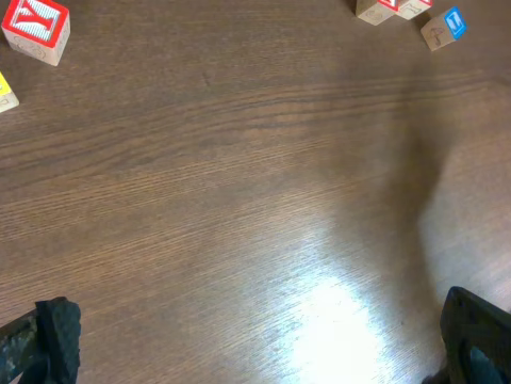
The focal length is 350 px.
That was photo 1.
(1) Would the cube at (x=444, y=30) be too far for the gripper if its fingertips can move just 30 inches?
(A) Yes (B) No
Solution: B
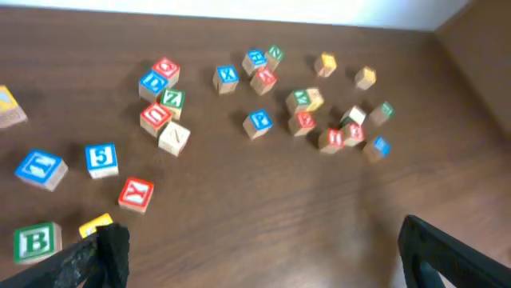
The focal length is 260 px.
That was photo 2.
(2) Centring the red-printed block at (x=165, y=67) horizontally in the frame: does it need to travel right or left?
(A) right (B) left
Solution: A
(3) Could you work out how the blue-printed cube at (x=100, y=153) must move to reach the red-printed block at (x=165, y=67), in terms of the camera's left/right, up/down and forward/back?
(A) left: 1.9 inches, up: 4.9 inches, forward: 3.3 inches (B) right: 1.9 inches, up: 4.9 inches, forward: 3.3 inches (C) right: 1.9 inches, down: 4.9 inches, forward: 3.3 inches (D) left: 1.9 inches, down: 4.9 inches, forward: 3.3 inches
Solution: B
